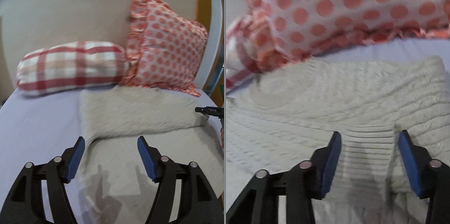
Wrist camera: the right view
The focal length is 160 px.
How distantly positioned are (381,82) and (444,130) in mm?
92

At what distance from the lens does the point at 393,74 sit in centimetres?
16.4

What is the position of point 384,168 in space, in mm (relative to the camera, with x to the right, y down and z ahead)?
(34, 44, 110)

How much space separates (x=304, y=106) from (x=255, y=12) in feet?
0.82

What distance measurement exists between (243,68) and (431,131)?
38.0 centimetres

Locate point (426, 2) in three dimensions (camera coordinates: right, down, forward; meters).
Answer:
(0.116, -0.153, 0.148)

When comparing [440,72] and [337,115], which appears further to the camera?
[337,115]

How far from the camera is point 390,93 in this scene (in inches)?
6.09

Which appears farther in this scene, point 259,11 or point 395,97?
point 259,11

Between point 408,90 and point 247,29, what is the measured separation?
334 mm

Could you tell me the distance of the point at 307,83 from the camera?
23.6 centimetres

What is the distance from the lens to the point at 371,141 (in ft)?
0.41

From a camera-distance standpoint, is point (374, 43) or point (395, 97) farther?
point (374, 43)

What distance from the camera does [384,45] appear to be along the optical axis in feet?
0.72

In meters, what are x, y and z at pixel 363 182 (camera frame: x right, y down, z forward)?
(0.018, 0.057, 0.114)

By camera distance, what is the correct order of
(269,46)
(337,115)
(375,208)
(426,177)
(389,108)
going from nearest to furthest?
(426,177), (375,208), (389,108), (337,115), (269,46)

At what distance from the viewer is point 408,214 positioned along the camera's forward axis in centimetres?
9.8

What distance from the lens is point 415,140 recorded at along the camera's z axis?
0.11 m

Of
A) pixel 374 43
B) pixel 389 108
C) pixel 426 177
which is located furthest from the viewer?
pixel 374 43

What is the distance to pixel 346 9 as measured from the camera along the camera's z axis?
185 mm

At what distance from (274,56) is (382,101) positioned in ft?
0.84

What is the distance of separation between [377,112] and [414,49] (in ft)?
0.39

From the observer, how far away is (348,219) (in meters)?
0.12
